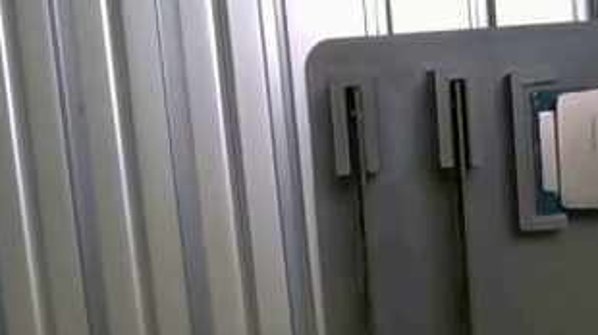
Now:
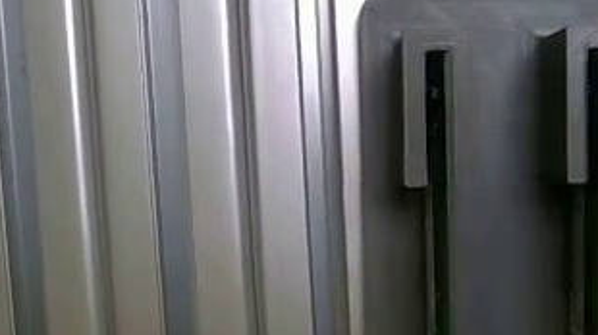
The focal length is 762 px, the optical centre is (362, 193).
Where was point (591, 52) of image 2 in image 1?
[451, 83]
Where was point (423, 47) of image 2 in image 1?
[343, 84]
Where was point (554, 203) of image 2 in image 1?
[444, 180]
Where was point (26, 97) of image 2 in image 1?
[84, 127]
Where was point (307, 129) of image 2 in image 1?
[276, 141]
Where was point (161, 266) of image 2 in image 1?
[180, 237]
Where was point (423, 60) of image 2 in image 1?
[343, 93]
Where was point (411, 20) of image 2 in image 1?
[339, 64]
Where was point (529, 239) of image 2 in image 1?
[427, 207]
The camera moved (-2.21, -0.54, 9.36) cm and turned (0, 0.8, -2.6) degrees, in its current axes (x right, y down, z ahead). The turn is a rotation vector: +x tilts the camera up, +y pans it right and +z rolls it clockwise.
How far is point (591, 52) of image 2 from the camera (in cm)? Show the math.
In image 1: (451, 83)
Lens distortion: small
Corrected for the turn = (451, 83) rotated by (0, -0.8, 2.6) degrees = (445, 87)
Disparity in x = 445 - 591 = -146 px
Pixels from centre = 445 - 362 = 83 px
Depth = (focal length * move right - pixels from centre * move ahead) / disparity = (762 * (-2.21) - 83 * 9.36) / (-146) = (-1684.02 - 776.88) / (-146) = -2460.9 / (-146) = 16.9 cm
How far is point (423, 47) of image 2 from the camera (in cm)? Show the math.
In image 1: (343, 84)
Lens distortion: small
Corrected for the turn = (343, 84) rotated by (0, -0.8, 2.6) degrees = (337, 83)
Disparity in x = 337 - 423 = -86 px
Pixels from centre = 337 - 362 = -25 px
Depth = (focal length * move right - pixels from centre * move ahead) / disparity = (762 * (-2.21) - (-25) * 9.36) / (-86) = (-1684.02 - (-234)) / (-86) = -1450.02 / (-86) = 16.9 cm
